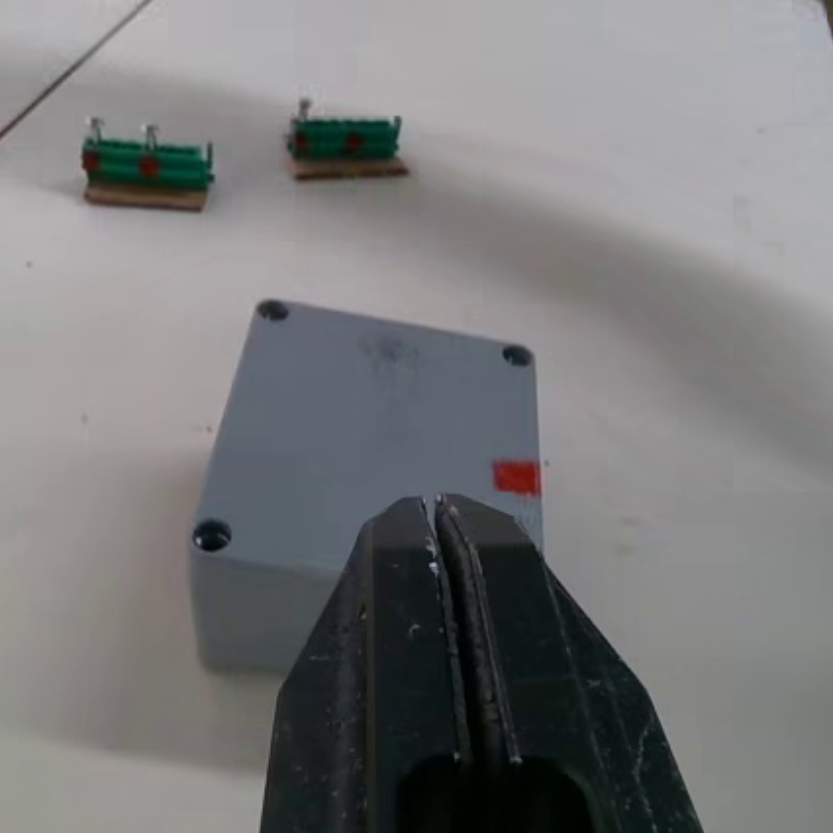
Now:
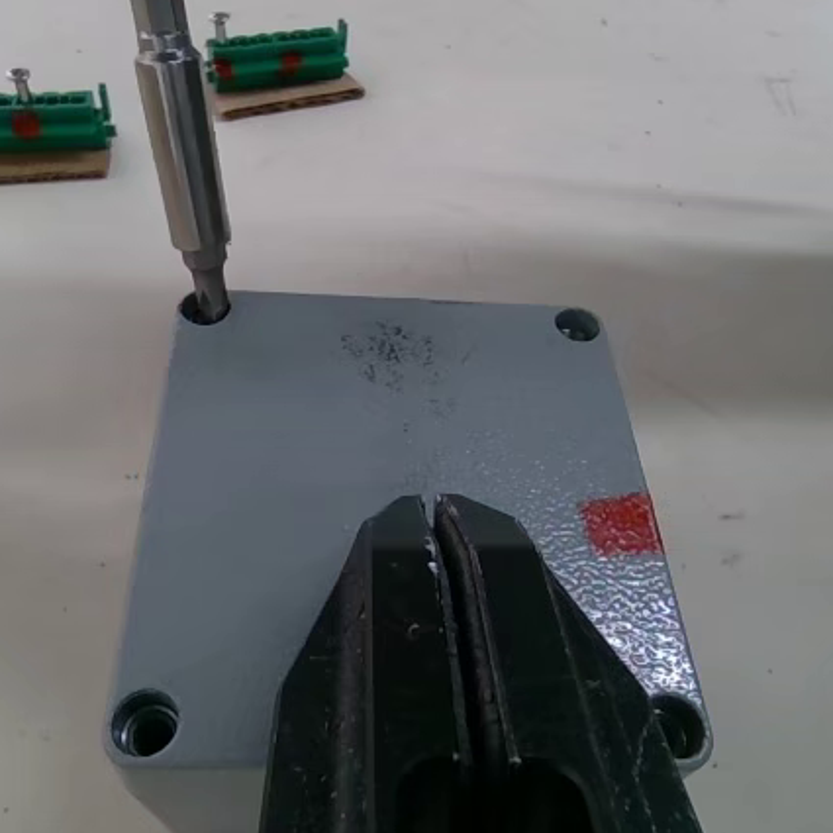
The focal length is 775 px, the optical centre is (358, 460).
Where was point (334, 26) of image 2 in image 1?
[391, 120]
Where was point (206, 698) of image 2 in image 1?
[252, 533]
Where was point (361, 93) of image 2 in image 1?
[405, 172]
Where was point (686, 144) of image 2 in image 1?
[658, 244]
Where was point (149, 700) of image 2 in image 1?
[214, 528]
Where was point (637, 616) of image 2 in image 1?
hidden
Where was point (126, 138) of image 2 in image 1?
[221, 184]
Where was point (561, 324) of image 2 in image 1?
[507, 354]
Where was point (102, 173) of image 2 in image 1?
[200, 208]
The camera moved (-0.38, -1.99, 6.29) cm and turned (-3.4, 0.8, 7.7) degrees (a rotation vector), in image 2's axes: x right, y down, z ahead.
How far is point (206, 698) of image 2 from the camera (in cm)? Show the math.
Match in image 1: (252, 533)
Lens distortion: small
Without the rotation = (252, 533) rotated by (3.4, -0.8, -7.7) degrees = (249, 501)
Shift in y = 501 − 698 = -197 px
Pixels from centre = 501 − 460 = 41 px
Depth = (focal length × move down − pixels from centre × move ahead) ÷ shift = (775 × (-1.99) − 41 × 6.29) ÷ (-197) = (-1542.25 − 257.89) ÷ (-197) = -1800.14 ÷ (-197) = 9.1 cm
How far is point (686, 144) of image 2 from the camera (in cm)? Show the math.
Match in image 1: (658, 244)
Lens distortion: small
Without the rotation = (658, 244) rotated by (3.4, -0.8, -7.7) degrees = (616, 156)
Shift in x = 616 − 686 = -70 px
Pixels from centre = 616 − 358 = 258 px
Depth = (focal length × move right − pixels from centre × move ahead) ÷ shift = (775 × (-0.38) − 258 × 6.29) ÷ (-70) = (-294.5 − 1622.82) ÷ (-70) = -1917.32 ÷ (-70) = 27.4 cm
